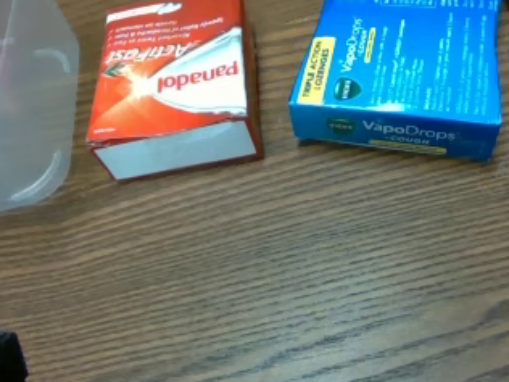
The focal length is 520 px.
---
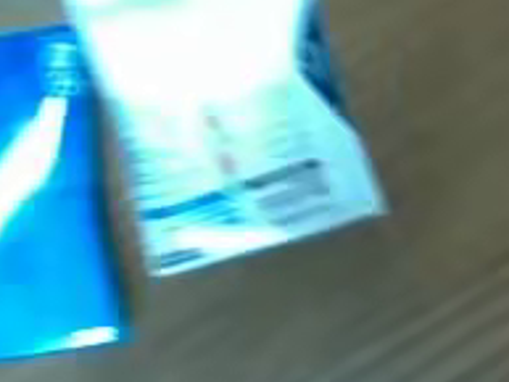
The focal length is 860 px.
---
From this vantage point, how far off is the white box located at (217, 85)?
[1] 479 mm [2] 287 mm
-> 2
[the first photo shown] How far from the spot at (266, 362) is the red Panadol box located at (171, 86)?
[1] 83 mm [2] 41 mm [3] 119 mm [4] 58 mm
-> 3
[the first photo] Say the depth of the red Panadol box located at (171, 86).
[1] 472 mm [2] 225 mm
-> 2
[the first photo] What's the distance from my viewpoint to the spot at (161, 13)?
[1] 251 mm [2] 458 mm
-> 1
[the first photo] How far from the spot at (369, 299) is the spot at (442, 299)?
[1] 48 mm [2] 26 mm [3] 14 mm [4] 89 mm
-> 2
